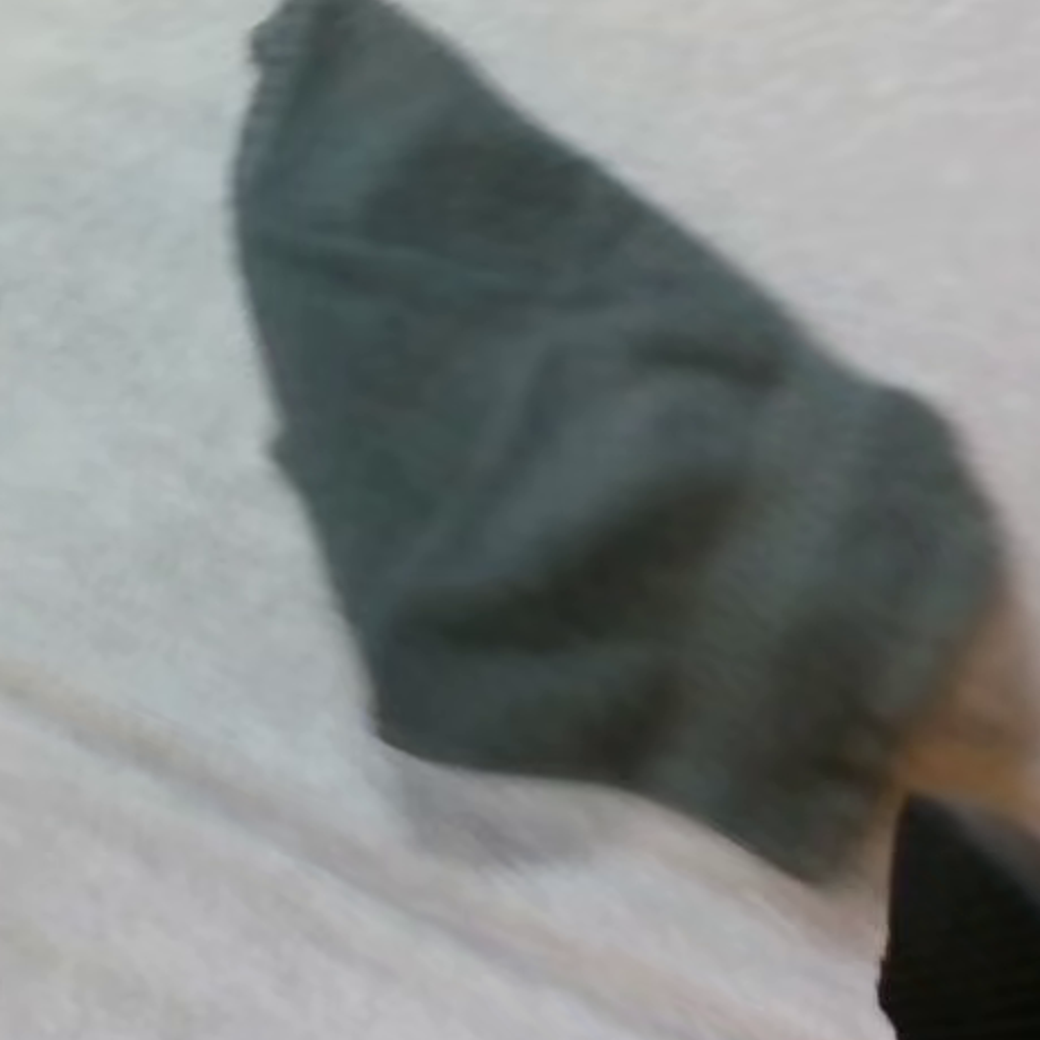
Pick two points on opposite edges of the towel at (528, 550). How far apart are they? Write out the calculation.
True span ≈ 17.5 cm
Edge pixels: (386, 742), (737, 272)
Span in the image = √((737 − 386)² + (742 − 272)²) = 587 px
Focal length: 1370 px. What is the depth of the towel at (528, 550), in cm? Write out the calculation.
Distance from the camera = focal length × true span ÷ span in the image = 1370 × 17.5 ÷ 587 = 40.8 cm
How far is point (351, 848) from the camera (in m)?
0.431
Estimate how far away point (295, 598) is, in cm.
45.4
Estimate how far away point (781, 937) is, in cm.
38.2
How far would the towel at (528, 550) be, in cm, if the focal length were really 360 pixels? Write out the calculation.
Distance from the camera = focal length × true span ÷ span in the image = 360 × 17.5 ÷ 587 = 10.7 cm
